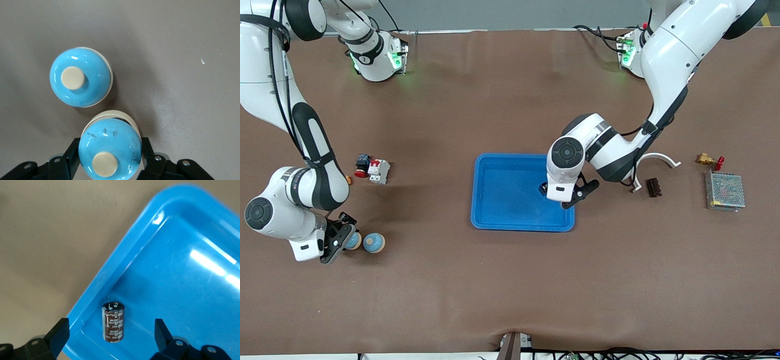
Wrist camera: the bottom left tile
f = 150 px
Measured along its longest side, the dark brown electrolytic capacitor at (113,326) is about 5.2cm.
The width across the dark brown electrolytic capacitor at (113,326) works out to 2.7cm.
